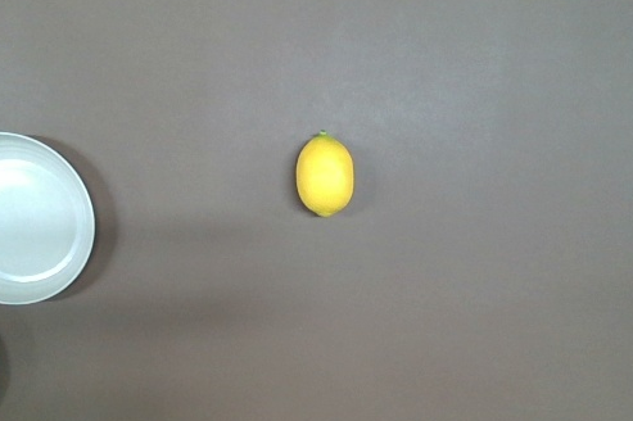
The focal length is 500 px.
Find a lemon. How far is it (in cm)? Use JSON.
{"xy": [325, 162], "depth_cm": 51.9}
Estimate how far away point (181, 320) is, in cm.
61.0
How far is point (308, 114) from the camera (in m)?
0.564
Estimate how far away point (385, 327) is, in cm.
61.5
